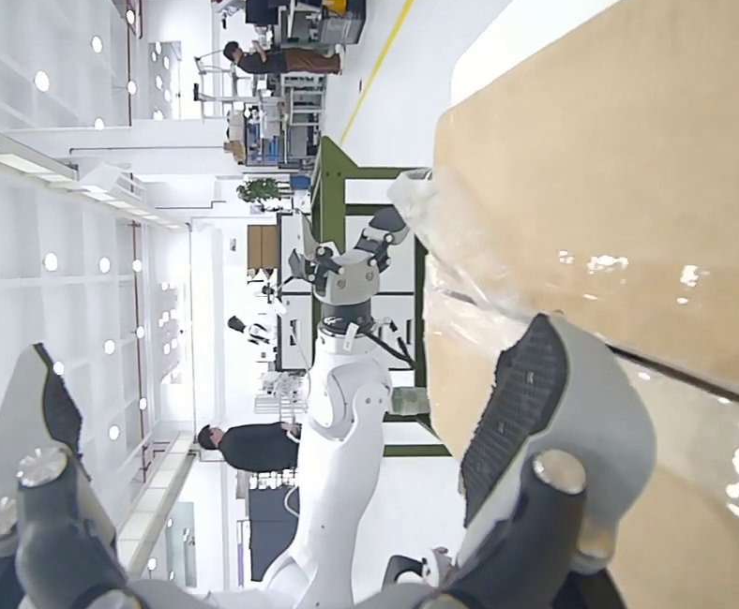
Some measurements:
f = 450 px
What depth would a depth sensor at the camera report for the spot at pixel (552, 11) in mm? Number only.
184
Which sits further from the lens, the spot at pixel (6, 546) or the box at (698, 174)?
box at (698, 174)
How far back is the spot at pixel (175, 497) relative to the spot at pixel (608, 26), as seen by the camera in mm? Number only.
5932
Please report the distance between the lens and the spot at pixel (128, 8). (in mm) Number only.
6052
Estimate the distance between the camera and the spot at pixel (294, 329). (in mm) Number only.
1909
How far back from the lens is the spot at pixel (573, 368) in mm? Number only.
84
Straight-line distance, the spot at pixel (294, 329) to the spot at pixel (175, 497) in mm? Number only.
5595
